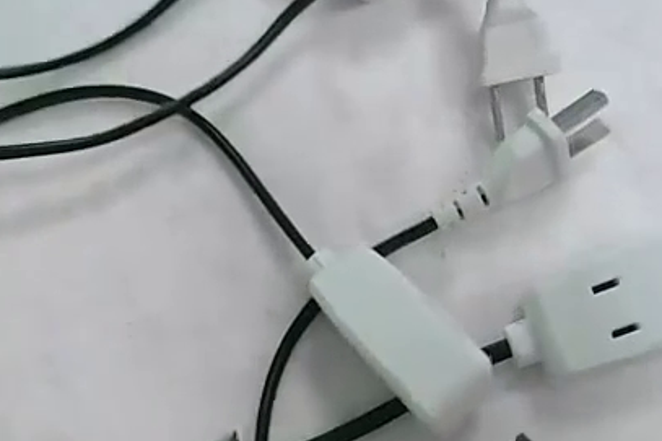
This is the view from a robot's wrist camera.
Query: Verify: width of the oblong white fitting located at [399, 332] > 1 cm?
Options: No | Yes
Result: Yes
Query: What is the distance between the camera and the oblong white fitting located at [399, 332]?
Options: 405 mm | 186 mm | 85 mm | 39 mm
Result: 186 mm
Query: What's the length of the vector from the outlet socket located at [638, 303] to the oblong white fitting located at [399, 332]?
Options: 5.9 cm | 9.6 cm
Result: 5.9 cm
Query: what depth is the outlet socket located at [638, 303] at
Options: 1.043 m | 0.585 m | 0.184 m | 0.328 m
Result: 0.184 m
